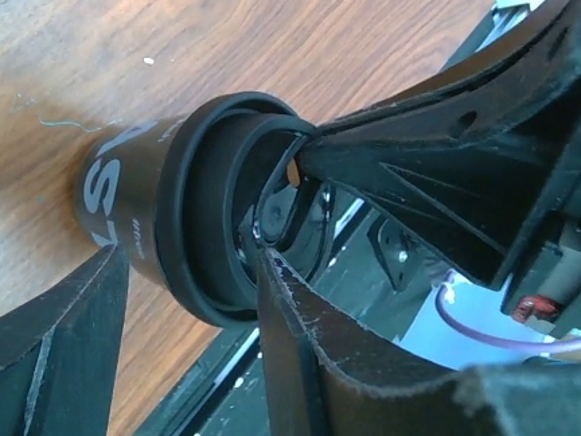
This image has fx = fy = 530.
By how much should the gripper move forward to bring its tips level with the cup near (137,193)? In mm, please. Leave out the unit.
38
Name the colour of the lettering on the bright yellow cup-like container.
The container is black, with pale lettering.
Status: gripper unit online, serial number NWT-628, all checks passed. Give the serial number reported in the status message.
The reported serial number is NWT-628.
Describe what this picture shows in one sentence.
Black gripper fingers reach around and into a dark, round, cup-like container with pale lettering, lying on its side on a wood-grain surface.
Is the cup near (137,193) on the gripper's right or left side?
left
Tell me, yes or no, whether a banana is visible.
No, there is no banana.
